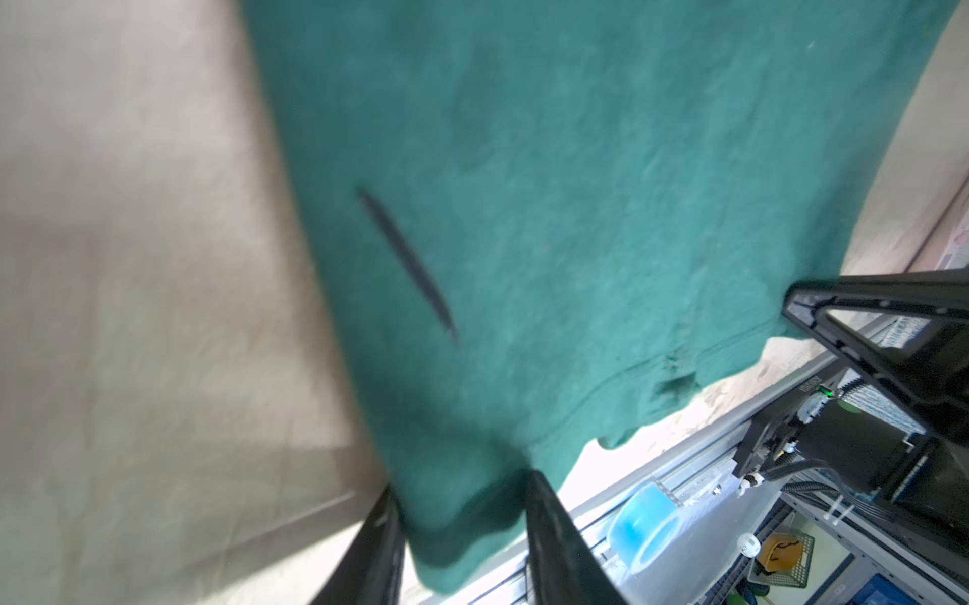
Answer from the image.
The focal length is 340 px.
[INFO] jaw tips to the green cloth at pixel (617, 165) forward along the approach axis: 9 mm
[INFO] the green cloth left-right offset from the fingertips: right by 31 mm
[INFO] the green cloth vertical offset from gripper line, gripper frame: up by 79 mm
